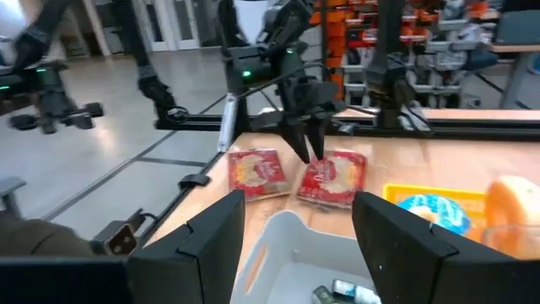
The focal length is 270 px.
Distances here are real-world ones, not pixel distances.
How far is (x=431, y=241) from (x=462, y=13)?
217.3 cm

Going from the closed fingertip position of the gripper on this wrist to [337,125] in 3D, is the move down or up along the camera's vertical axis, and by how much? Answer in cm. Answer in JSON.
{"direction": "up", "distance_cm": 8.3}

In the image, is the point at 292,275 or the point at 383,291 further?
the point at 292,275

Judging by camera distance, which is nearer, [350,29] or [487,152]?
[487,152]

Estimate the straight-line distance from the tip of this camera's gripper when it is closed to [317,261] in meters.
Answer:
0.248

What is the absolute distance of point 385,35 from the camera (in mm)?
516

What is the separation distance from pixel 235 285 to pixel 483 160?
0.506 metres

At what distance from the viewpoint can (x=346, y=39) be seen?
2114 mm

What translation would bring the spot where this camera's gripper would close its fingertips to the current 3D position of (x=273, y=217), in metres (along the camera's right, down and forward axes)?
(-0.008, 0.052, 0.193)

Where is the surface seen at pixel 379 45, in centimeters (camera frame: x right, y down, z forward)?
(21.2, -21.2, 53.1)

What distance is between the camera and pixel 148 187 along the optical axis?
200.4cm

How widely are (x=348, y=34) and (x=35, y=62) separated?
202.1 cm

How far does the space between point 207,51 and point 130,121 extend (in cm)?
261.7

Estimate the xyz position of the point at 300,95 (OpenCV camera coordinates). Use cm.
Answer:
(4.8, -9.4, 44.2)

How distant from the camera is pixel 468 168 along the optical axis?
478mm

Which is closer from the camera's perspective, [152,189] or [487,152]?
[487,152]

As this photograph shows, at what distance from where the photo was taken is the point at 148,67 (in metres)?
0.720

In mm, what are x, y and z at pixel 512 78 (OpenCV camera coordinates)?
(1771, -552, 1978)

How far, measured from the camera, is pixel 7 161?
2613mm

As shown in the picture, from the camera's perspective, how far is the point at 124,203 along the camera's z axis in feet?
6.077

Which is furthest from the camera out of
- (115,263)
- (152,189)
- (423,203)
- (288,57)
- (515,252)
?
(152,189)

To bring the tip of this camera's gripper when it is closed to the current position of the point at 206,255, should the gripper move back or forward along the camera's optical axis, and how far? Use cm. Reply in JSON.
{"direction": "back", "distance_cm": 4.7}

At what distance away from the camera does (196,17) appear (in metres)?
4.970

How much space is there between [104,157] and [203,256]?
2897 millimetres

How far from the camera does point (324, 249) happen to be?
1.037 ft

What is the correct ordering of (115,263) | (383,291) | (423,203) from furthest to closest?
(423,203) → (383,291) → (115,263)

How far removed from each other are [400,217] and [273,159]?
1.540 ft
